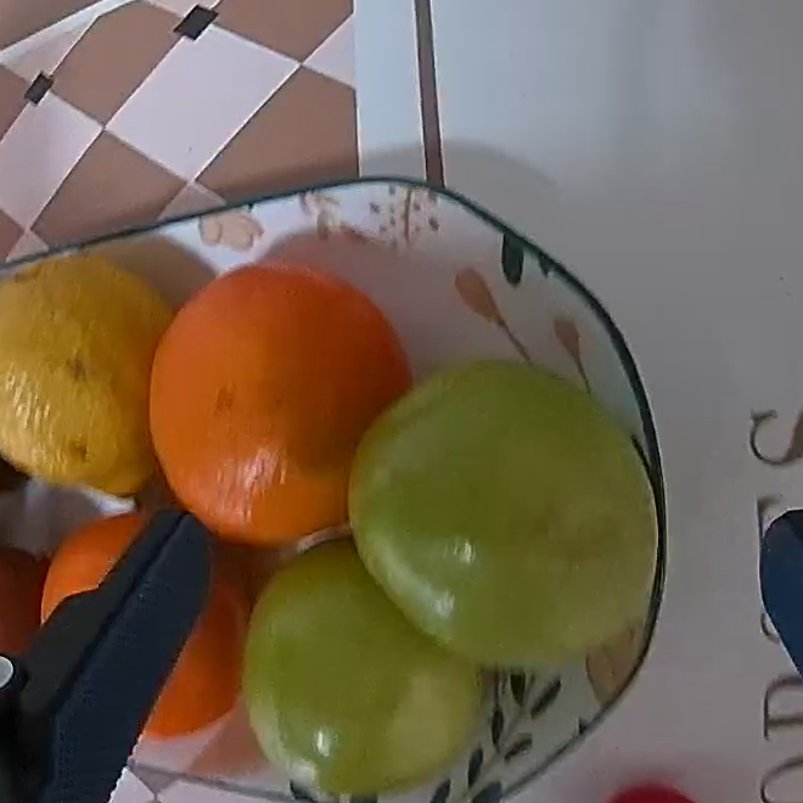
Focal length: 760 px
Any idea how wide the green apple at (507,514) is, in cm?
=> Approximately 5.1 cm.
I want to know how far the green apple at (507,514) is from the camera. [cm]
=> The depth is 11.7 cm.
